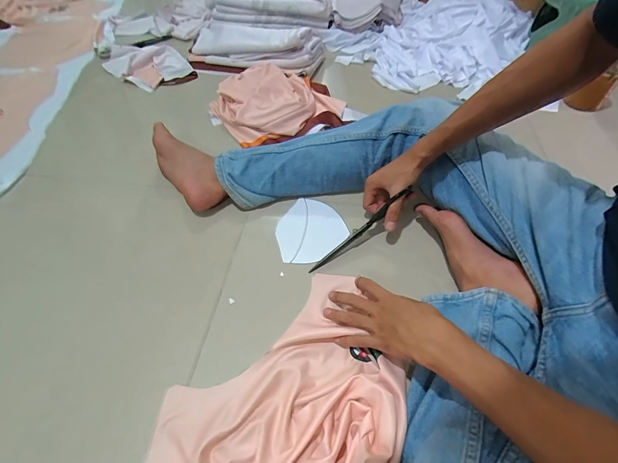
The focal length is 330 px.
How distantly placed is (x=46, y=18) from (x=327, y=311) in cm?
176.0

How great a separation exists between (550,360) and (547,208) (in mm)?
204

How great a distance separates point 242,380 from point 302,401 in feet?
0.269

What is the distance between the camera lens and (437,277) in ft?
1.707

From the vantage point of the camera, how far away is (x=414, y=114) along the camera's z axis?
57.8 cm

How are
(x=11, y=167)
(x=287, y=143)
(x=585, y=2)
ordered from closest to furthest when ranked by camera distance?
(x=287, y=143), (x=11, y=167), (x=585, y=2)

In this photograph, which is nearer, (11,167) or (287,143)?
(287,143)

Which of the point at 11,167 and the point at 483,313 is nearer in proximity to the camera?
the point at 483,313

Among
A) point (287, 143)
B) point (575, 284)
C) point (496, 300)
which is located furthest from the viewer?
point (287, 143)

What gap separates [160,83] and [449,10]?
0.914m

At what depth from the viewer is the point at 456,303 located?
17.85 inches

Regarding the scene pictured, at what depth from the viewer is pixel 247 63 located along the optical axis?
0.960m

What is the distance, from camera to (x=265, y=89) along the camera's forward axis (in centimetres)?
78.7

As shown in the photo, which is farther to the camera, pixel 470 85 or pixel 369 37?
pixel 369 37

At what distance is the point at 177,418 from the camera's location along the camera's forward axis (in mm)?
401

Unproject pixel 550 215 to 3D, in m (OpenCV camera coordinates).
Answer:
(0.325, -0.021, 0.437)

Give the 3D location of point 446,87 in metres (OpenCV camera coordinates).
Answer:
(0.386, -0.405, 0.911)

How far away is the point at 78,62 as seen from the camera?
108.1 cm

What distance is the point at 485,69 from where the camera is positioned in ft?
3.093

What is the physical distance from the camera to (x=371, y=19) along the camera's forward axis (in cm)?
110.3

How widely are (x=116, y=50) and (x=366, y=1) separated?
2.773 feet

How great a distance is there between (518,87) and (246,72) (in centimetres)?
65.1

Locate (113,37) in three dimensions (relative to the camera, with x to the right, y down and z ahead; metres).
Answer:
(-0.735, -0.731, 1.224)
